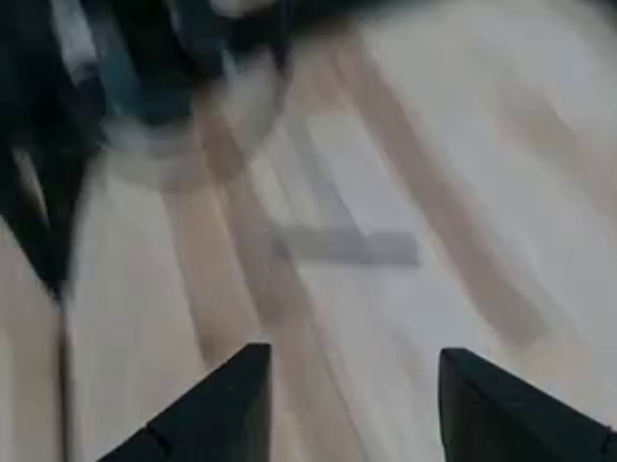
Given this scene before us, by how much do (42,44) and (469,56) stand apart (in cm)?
36.7

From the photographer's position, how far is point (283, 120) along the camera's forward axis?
1.894 feet

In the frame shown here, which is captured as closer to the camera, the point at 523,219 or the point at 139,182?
the point at 523,219

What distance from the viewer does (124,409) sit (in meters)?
0.426

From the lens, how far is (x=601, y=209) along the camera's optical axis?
449mm

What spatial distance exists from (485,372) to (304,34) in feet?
1.946

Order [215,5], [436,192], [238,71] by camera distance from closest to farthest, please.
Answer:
[436,192] < [238,71] < [215,5]

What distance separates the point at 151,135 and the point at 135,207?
8.6 centimetres

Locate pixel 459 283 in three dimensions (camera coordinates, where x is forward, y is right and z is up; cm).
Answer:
(43.5, 9.7, -3.4)

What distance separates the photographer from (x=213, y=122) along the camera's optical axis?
1.958 feet

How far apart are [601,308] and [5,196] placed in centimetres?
34.2

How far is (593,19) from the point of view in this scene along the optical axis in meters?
0.575

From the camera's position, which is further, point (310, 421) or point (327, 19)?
point (327, 19)

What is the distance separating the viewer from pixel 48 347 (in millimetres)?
473

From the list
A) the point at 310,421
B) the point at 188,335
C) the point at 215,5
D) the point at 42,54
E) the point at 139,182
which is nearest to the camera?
the point at 42,54

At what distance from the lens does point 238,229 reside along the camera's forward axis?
507mm

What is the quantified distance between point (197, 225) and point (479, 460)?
0.449m

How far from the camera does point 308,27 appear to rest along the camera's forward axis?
0.648 metres

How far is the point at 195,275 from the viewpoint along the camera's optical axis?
0.487 m

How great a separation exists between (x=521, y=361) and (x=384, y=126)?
0.760ft

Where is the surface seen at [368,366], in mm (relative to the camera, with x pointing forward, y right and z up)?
(410, 36, -83)

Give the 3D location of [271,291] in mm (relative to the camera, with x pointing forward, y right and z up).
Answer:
(464, -26, -42)
